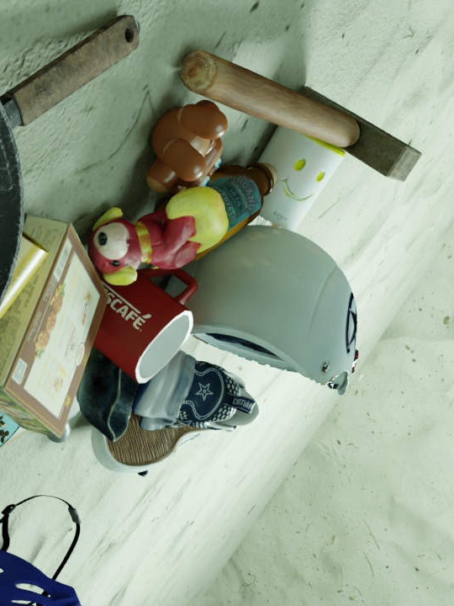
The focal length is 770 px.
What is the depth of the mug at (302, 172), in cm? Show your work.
Edge pixels: (313, 138), (266, 220)
Real size across the line of sight ≈ 11.0 cm
Size in the image = √((313 - 266)² + (220 - 138)²) = 95 px
Distance from the camera = focal length · real size / size in the image = 770 · 11.0 / 95 = 89.2 cm
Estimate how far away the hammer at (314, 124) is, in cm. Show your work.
Edge pixels: (182, 60), (417, 162)
Real size across the line of sight ≈ 24.8 cm
Size in the image = √((417 - 182)² + (162 - 60)²) = 256 px
Distance from the camera = focal length · real size / size in the image = 770 · 24.8 / 256 = 74.6 cm
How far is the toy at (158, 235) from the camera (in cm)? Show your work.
Edge pixels: (89, 256), (226, 212)
Real size across the line of sight ≈ 13.1 cm
Size in the image = √((226 - 89)² + (256 - 212)²) = 144 px
Distance from the camera = focal length · real size / size in the image = 770 · 13.1 / 144 = 70.0 cm
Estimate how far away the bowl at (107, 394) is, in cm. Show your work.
Edge pixels: (94, 349), (115, 440)
Real size across the line of sight ≈ 10.1 cm
Size in the image = √((115 - 94)² + (440 - 349)²) = 93 px
Distance from the camera = focal length · real size / size in the image = 770 · 10.1 / 93 = 83.6 cm
